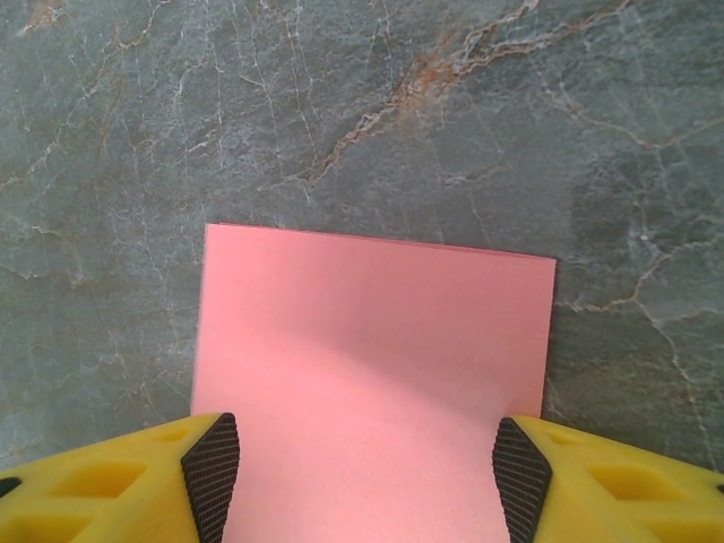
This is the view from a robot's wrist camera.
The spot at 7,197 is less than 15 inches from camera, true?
Yes
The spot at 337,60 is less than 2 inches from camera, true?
No
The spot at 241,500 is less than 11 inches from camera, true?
Yes
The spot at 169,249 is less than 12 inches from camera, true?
Yes
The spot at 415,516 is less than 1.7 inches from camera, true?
No
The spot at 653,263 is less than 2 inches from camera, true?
No
